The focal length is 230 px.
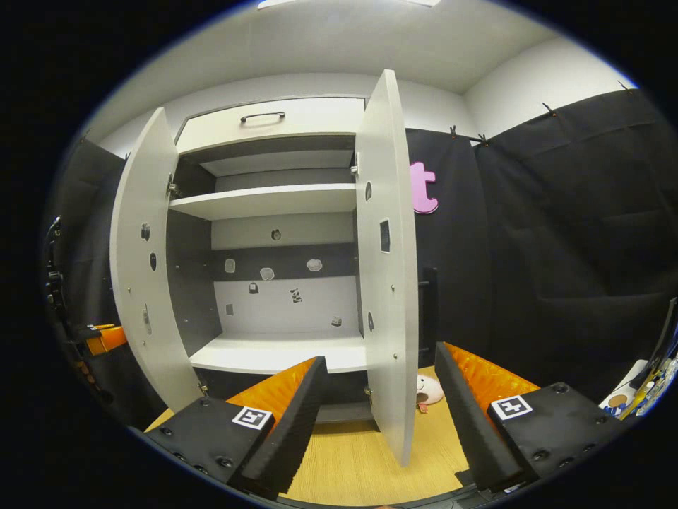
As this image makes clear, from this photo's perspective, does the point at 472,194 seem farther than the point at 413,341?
Yes

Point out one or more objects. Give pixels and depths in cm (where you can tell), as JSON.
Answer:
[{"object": "light grey shoe cabinet", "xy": [273, 201], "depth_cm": 55.3}, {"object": "wooden floor", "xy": [359, 459]}]

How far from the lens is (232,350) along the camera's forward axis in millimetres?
568

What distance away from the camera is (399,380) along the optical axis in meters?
0.234

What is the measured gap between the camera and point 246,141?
0.449 metres

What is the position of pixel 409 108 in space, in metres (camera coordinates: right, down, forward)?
(0.447, -1.183, 1.234)

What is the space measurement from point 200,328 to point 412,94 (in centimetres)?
201.3

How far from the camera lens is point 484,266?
959 mm

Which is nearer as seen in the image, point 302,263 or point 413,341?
point 413,341

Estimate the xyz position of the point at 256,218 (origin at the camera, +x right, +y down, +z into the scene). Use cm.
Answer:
(-28.8, -14.2, 74.2)

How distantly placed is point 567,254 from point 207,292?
4.602 feet

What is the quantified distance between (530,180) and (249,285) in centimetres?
130.0

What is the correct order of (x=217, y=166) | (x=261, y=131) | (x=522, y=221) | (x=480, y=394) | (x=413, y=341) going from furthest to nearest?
(x=522, y=221), (x=217, y=166), (x=261, y=131), (x=413, y=341), (x=480, y=394)

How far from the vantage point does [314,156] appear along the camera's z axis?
0.604m

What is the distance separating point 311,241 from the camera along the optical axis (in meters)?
0.768

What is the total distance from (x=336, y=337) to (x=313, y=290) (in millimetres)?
197

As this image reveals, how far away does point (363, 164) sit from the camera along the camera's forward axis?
382 mm

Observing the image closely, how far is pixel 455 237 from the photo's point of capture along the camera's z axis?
95.0 cm
